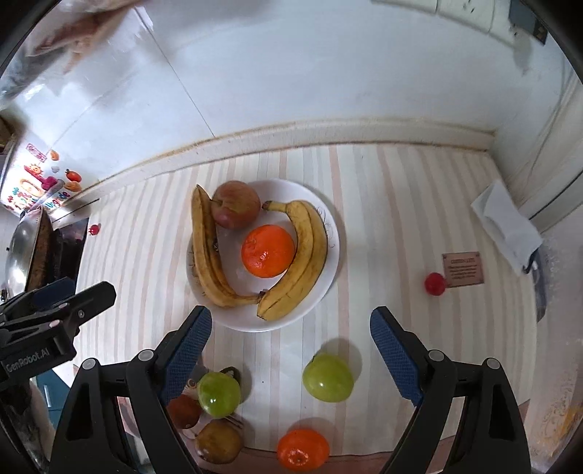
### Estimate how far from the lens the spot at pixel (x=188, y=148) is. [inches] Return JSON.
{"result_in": 14.4}

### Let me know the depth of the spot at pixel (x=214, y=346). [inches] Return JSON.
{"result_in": 11.0}

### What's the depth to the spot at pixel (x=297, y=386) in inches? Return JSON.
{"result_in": 9.6}

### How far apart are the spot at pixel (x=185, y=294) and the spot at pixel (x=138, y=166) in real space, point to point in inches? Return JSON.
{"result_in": 12.3}

